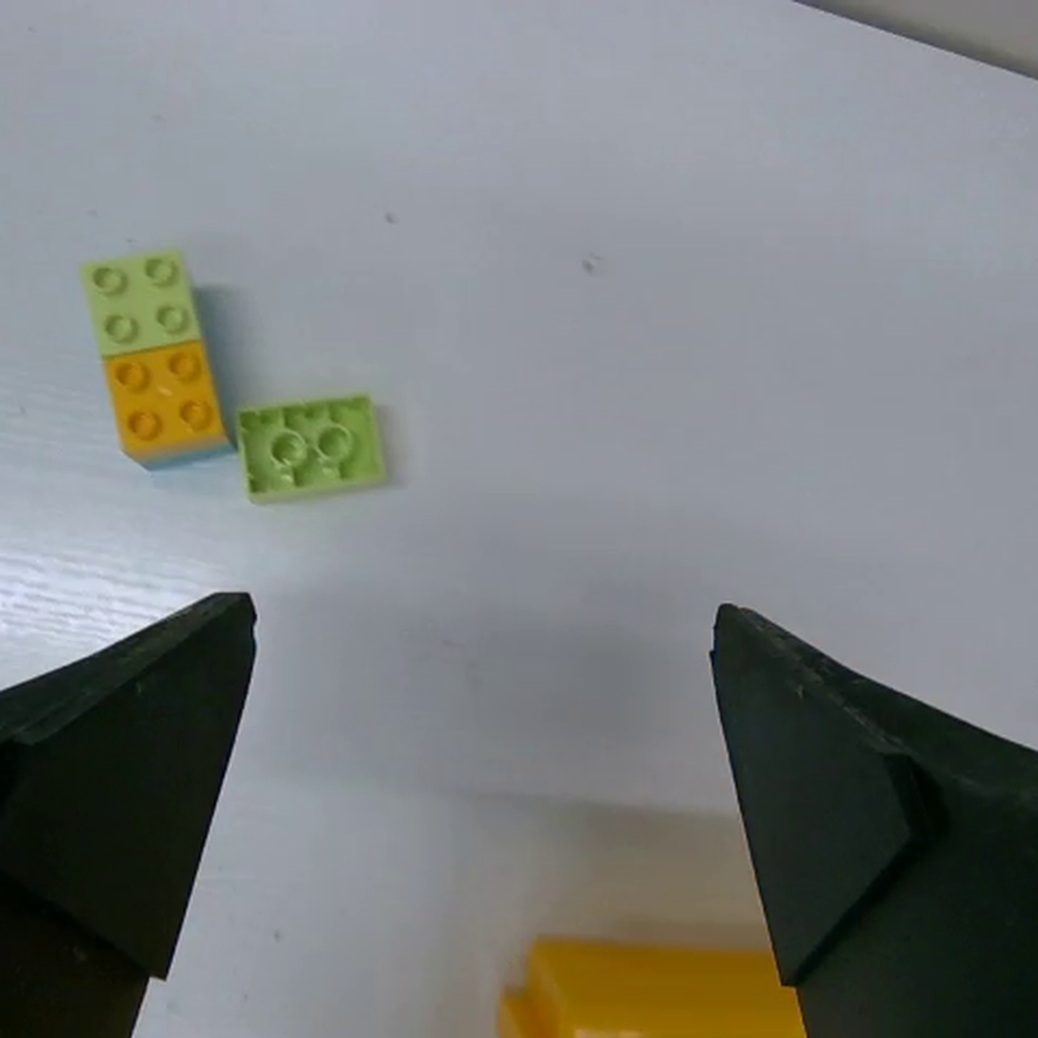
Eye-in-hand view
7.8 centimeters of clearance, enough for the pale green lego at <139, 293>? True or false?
true

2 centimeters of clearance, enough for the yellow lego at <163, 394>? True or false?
false

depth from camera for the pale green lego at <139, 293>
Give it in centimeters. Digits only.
27.5

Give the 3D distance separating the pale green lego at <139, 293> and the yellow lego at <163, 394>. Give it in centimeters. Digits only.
3.4

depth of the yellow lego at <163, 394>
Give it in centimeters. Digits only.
27.4

